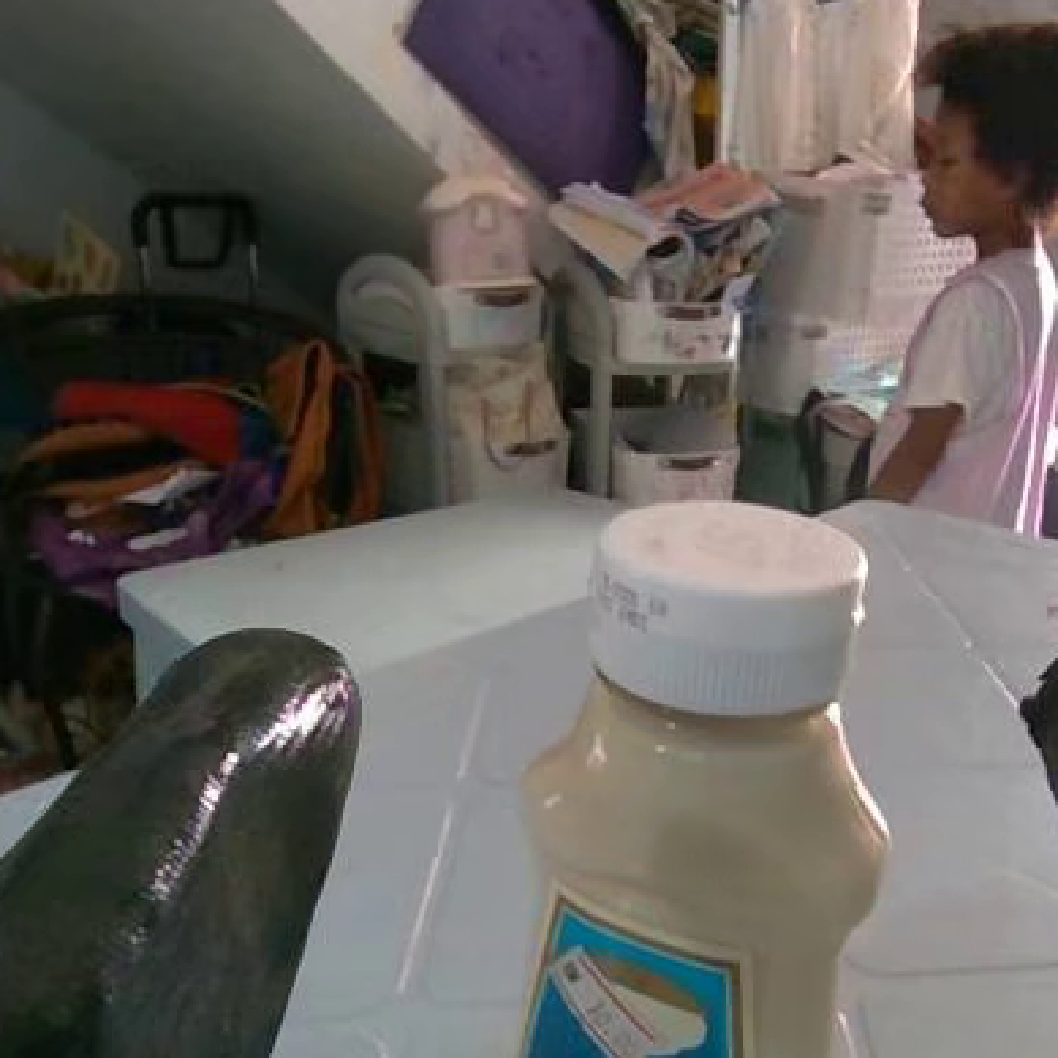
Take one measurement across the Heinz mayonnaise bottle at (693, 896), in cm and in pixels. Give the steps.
Real size ≈ 5.0 cm
Edges: (545, 889), (871, 906)
Apparent size = sqrt((871 - 545)^2 + (906 - 889)^2) = 326 px
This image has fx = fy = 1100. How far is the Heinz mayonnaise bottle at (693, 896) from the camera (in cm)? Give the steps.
Distance = focal length * real size / apparent size = 1100 * 5.0 / 326 = 16.9 cm
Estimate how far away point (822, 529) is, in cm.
16.8
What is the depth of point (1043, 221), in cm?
114.4
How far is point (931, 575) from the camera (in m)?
0.57
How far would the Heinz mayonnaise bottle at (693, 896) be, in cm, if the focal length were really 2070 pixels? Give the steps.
Distance = focal length * real size / apparent size = 2070 * 5.0 / 326 = 31.7 cm
